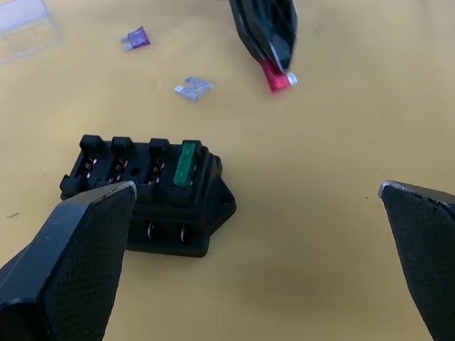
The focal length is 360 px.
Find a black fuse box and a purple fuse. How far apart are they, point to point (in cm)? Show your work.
Black fuse box: at (184, 198), depth ≈ 14.0 cm
Purple fuse: at (136, 38), depth ≈ 26.1 cm
Difference across the image ≈ 11.5 cm
Depth difference = 26.1 - 14.0 = 12.1 cm
Distance = √(difference across the image² + depth difference²) = √(11.5² + 12.1²) = 16.7 cm
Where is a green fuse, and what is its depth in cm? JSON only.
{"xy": [182, 177], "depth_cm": 14.1}
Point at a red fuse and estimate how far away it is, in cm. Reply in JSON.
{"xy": [277, 79], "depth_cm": 20.6}
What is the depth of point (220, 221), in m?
0.163
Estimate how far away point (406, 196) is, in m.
0.089
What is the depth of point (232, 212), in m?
0.169
